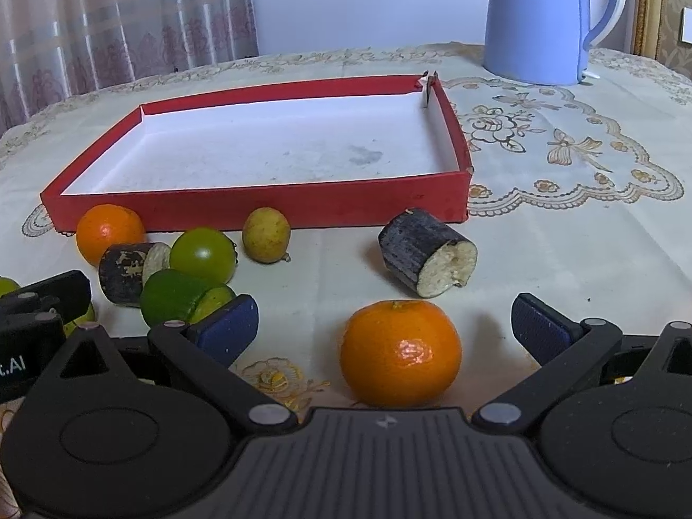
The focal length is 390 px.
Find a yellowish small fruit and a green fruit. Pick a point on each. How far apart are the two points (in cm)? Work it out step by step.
Yellowish small fruit: pixel (266, 233), depth ≈ 20.0 cm
Green fruit: pixel (201, 255), depth ≈ 18.0 cm
Difference across the image ≈ 3.1 cm
Depth difference = 20.0 - 18.0 = 2.0 cm
Straight-line distance = √(difference across the image² + depth difference²) = √(3.1² + 2.0²) = 3.7 cm
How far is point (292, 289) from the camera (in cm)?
19.5
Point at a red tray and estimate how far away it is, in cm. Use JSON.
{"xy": [261, 202], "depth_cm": 21.9}
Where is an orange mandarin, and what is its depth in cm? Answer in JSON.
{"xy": [400, 351], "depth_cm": 12.2}
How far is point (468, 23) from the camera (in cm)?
105.2
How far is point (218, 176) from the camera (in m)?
0.290
